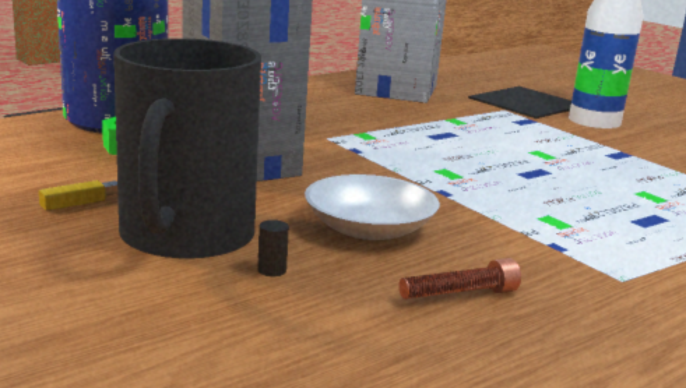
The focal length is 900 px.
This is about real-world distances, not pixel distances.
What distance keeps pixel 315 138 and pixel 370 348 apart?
1.096 ft

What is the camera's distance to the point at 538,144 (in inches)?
30.50

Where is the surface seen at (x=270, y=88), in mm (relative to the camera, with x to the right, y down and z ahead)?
(-50, -73, 621)

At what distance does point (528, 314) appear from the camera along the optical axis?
19.05 inches

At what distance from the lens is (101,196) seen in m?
0.58

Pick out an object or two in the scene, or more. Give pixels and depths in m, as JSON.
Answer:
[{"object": "jar", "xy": [102, 21], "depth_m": 0.683}, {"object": "cap", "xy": [273, 247], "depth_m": 0.496}, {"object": "plug", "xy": [76, 194], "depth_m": 0.573}]

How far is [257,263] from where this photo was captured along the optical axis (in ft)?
1.67

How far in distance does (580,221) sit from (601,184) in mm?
84

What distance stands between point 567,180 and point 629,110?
247 millimetres

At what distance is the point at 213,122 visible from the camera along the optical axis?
491 mm

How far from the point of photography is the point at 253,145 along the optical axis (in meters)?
0.52

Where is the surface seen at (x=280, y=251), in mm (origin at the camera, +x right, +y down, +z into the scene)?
(-35, 32, 499)

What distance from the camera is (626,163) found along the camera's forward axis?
2.431ft

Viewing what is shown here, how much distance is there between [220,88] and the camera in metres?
0.49
